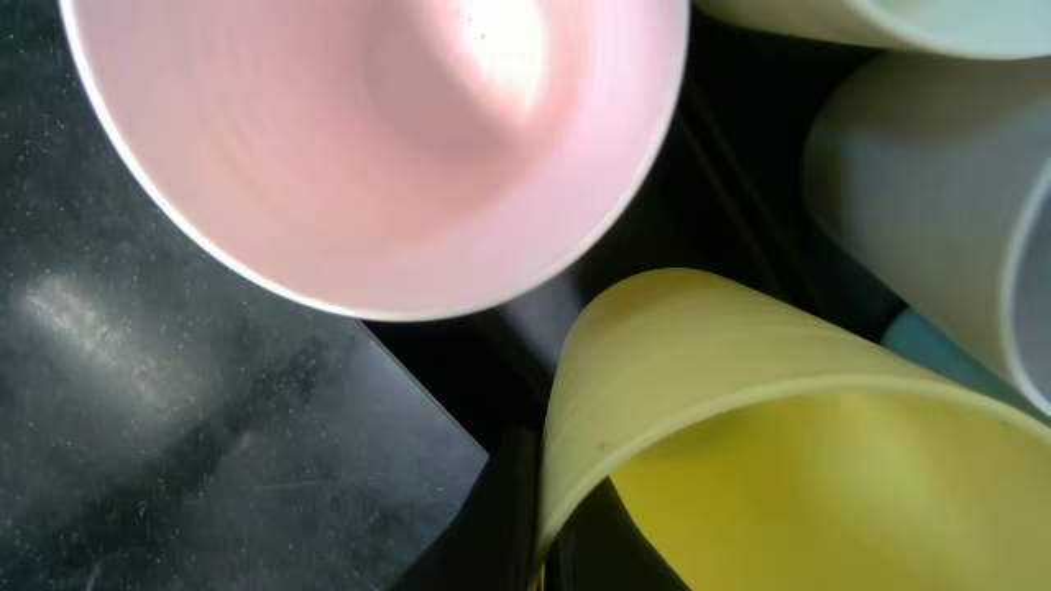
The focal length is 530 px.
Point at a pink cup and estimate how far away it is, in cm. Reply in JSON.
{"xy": [391, 148], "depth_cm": 12.4}
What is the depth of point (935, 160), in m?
0.10
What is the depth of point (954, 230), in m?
0.10
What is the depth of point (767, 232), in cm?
16.6
